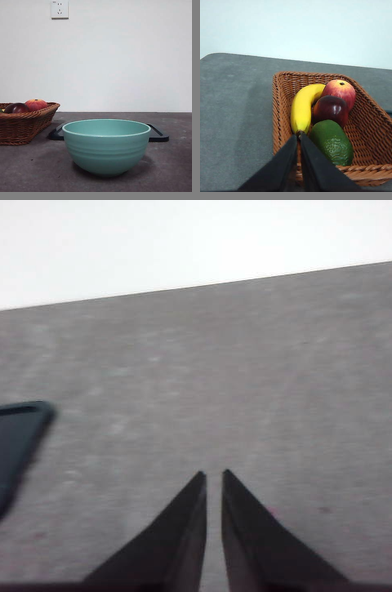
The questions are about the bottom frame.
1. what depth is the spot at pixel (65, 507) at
28.2 centimetres
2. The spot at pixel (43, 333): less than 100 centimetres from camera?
yes
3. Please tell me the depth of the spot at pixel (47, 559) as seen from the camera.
24.6 centimetres
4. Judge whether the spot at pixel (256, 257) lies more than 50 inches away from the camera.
no
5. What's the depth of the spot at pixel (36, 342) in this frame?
56.4 centimetres
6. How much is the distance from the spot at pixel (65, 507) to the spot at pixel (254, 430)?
16.5 centimetres
